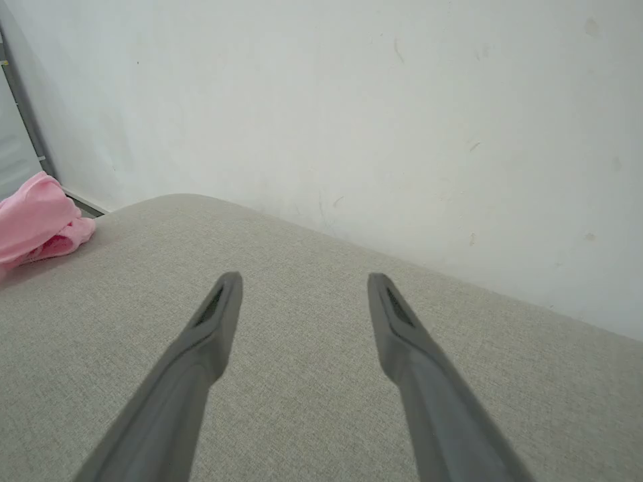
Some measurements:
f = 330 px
Operator: Camera-to-garment near (13, 230) range?
Robot: About 13.0 inches
Operator: Does the spot at pixel (331, 436) lie farther from the camera than the spot at pixel (109, 176)?
Robot: No
Operator: Now find how far the spot at pixel (109, 176) is from the garment near (13, 230).
Robot: About 36.3 inches
Operator: Estimate, in the real 3D scene, the distance from the spot at pixel (271, 177) to the spot at pixel (403, 111).
Robot: About 11.7 inches
Operator: How far from the camera would you say the spot at pixel (403, 111) is?
Robot: About 17.6 inches
Operator: Would you say the spot at pixel (230, 408) sits under 4 inches away from the camera?
Robot: No
Operator: distance from camera to the spot at pixel (465, 163)?
Robot: About 17.1 inches
